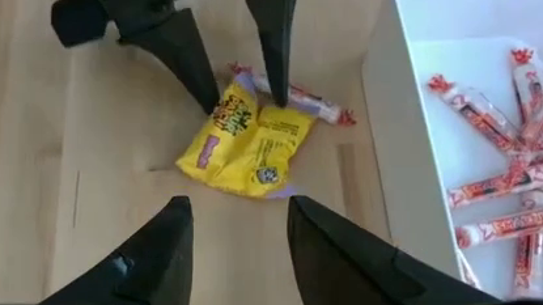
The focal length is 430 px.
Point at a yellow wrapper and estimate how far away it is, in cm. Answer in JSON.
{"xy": [246, 143], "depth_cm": 25.1}
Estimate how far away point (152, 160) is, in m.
0.272
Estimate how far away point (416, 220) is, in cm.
20.9
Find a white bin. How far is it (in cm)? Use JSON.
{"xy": [450, 30], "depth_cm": 28.2}
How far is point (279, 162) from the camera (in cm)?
25.3
